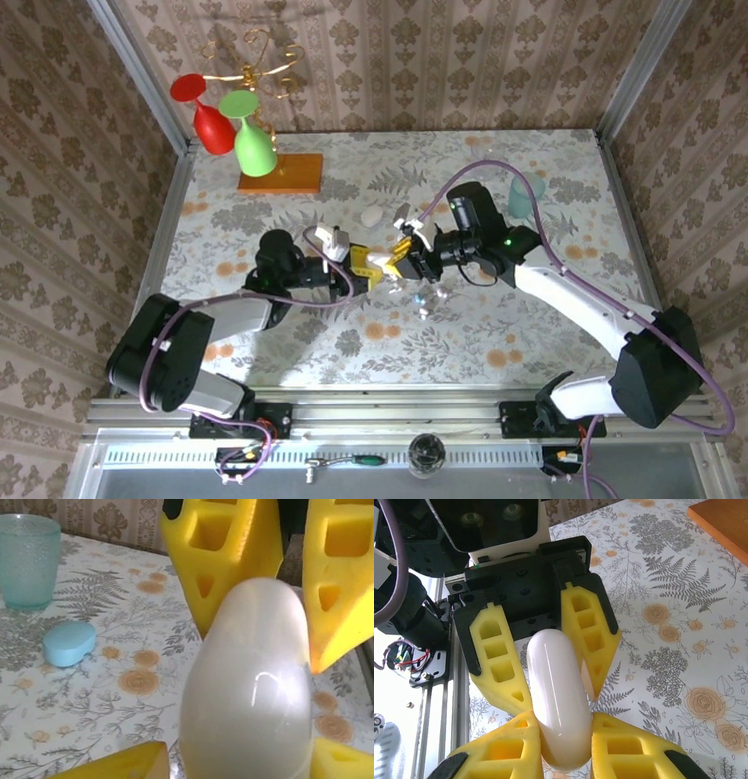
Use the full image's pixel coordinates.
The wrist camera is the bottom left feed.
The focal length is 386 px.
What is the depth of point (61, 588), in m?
0.521
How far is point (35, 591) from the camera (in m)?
0.449
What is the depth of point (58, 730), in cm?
31.8
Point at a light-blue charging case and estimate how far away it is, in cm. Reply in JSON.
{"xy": [70, 644], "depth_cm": 37.9}
